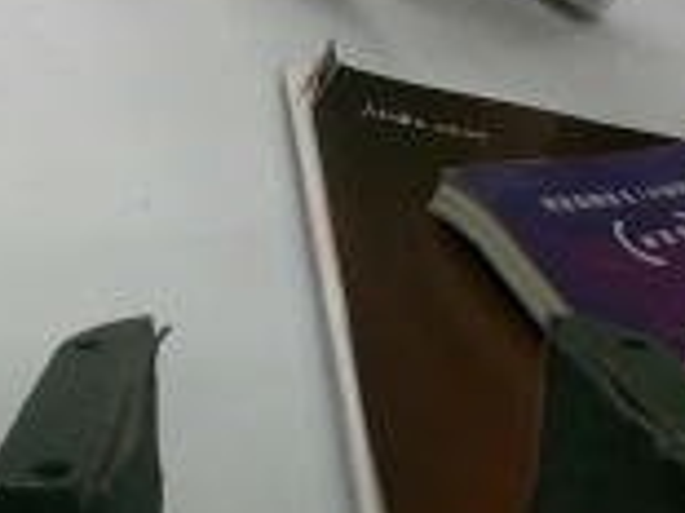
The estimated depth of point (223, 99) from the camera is 0.229 meters.
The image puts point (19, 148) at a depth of 0.194 meters.
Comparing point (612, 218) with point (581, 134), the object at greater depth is point (581, 134).
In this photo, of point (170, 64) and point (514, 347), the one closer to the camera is point (514, 347).
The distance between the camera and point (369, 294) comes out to 0.186 meters.
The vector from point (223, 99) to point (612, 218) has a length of 0.093 meters.
